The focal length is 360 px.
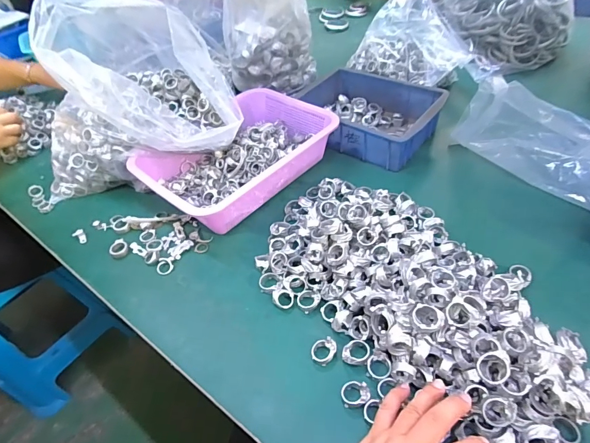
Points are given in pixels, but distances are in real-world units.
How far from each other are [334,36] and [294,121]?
51.2 centimetres

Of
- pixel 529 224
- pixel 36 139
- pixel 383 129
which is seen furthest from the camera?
pixel 36 139

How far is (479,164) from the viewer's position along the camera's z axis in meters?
0.602

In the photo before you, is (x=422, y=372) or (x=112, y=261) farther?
(x=112, y=261)

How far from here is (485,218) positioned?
1.700 feet

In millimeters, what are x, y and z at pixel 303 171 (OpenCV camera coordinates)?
(15, -86, 621)

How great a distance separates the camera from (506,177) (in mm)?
571

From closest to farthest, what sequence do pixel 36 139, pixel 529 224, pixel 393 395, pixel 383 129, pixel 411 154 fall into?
pixel 393 395, pixel 529 224, pixel 411 154, pixel 383 129, pixel 36 139

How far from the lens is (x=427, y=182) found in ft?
1.931

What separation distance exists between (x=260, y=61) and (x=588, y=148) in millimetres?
548

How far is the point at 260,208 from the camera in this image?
0.582m

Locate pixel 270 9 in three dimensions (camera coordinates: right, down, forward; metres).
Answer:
(-0.046, -0.400, 0.685)

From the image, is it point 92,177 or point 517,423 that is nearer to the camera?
point 517,423

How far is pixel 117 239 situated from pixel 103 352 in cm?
81.8

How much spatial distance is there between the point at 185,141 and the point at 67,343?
2.895ft

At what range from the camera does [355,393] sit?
36.9 cm

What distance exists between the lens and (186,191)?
608mm

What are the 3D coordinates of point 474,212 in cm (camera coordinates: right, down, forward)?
(26.5, -1.2, 53.0)

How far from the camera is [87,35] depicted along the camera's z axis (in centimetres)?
92.5

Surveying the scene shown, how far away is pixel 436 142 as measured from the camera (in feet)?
2.151

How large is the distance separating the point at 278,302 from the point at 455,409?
0.216 meters

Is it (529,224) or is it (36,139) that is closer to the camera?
(529,224)

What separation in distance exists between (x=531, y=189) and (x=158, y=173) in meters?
0.588
